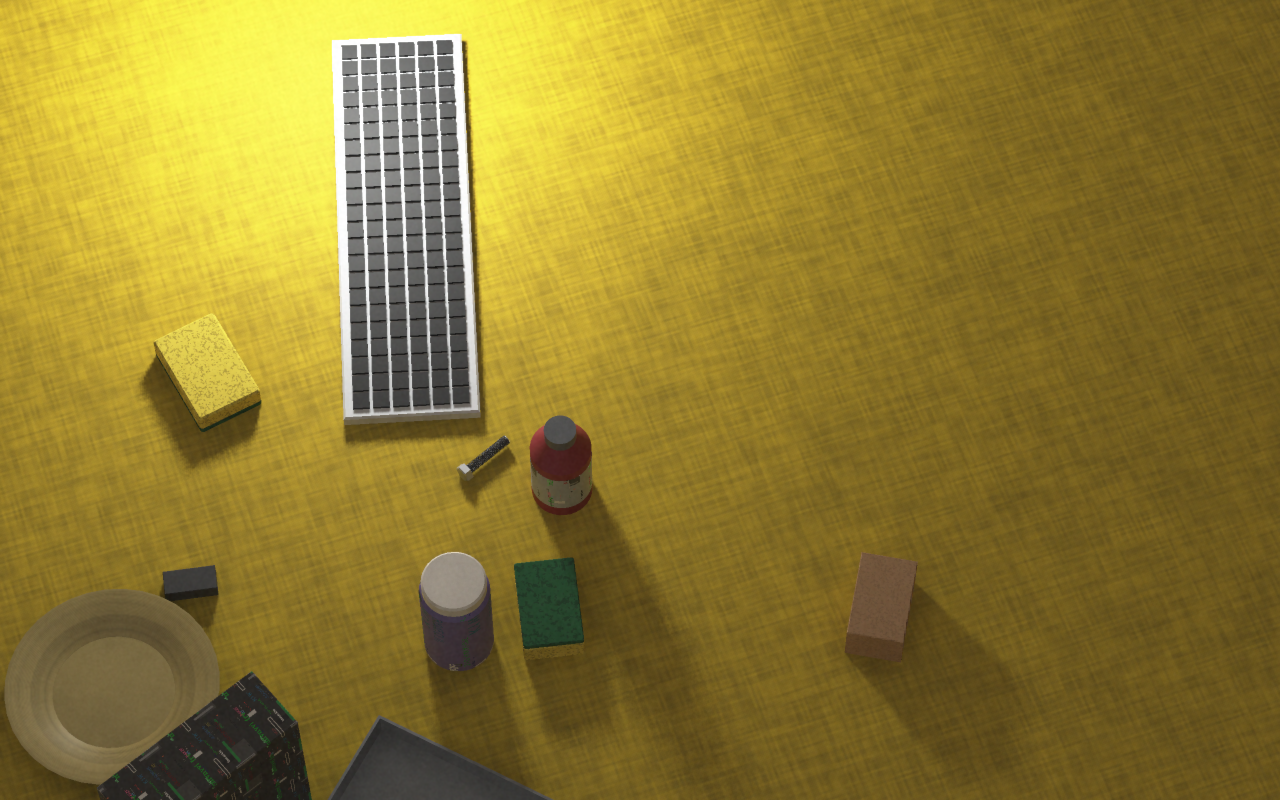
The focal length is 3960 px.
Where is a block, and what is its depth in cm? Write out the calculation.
Location: (190, 583)
Edge pixels: (164, 586), (216, 580)
Apparent size = sqrt((216 - 164)^2 + (586 - 580)^2) = 52 px
Real size ≈ 4.8 cm
Distance from the camera = focal length * real size / apparent size = 3960 * 4.8 / 52 = 365.5 cm
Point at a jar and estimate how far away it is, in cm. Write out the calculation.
Location: (456, 611)
Edge pixels: (421, 614), (491, 609)
Apparent size = sqrt((491 - 421)^2 + (614 - 609)^2) = 70 px
Real size ≈ 6.3 cm
Distance from the camera = focal length * real size / apparent size = 3960 * 6.3 / 70 = 356.4 cm
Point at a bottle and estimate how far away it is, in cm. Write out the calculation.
Location: (561, 466)
Edge pixels: (530, 465), (591, 465)
Apparent size = 591 - 530 = 61 px
Real size ≈ 5.6 cm
Distance from the camera = focal length * real size / apparent size = 3960 * 5.6 / 61 = 363.5 cm
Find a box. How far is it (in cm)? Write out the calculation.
Location: (881, 607)
Edge pixels: (872, 657), (889, 557)
Apparent size = sqrt((889 - 872)^2 + (657 - 557)^2) = 101 px
Real size ≈ 9.4 cm
Distance from the camera = focal length * real size / apparent size = 3960 * 9.4 / 101 = 368.6 cm
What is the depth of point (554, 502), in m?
3.712
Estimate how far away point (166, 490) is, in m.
3.746
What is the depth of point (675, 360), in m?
3.814
